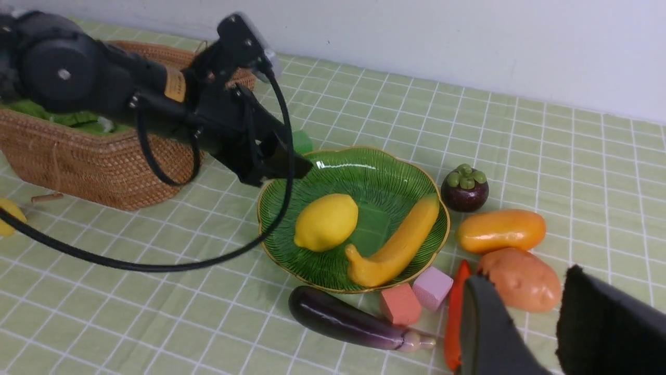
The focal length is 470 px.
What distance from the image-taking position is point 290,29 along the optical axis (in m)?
0.91

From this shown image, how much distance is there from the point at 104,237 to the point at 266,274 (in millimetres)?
227

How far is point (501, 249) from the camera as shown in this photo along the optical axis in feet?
1.87

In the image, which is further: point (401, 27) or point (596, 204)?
point (401, 27)

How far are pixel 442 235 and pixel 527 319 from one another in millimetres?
136

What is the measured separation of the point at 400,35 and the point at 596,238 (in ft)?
1.53

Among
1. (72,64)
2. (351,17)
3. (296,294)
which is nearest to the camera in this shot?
(72,64)

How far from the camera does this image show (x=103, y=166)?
0.59m

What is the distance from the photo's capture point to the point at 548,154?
2.428 ft

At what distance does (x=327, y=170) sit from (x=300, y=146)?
0.06 m

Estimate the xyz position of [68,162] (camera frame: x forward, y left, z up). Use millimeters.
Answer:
(612, 354, 43)

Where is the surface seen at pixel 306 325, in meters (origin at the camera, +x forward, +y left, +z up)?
(0.521, 0.041, -0.143)

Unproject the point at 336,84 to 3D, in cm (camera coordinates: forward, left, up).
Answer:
(87.2, 1.3, 20.5)

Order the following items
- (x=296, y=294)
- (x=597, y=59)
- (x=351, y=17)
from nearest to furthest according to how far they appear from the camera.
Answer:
(x=296, y=294)
(x=597, y=59)
(x=351, y=17)

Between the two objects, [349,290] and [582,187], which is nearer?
[349,290]

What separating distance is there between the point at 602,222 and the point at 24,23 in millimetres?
675

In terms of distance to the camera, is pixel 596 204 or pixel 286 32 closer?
pixel 596 204

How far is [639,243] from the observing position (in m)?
0.62

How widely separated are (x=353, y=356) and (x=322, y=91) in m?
0.50

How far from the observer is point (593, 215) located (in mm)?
657

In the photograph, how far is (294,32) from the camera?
0.91 metres

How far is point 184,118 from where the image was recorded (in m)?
0.39

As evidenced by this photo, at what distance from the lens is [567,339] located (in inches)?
4.45
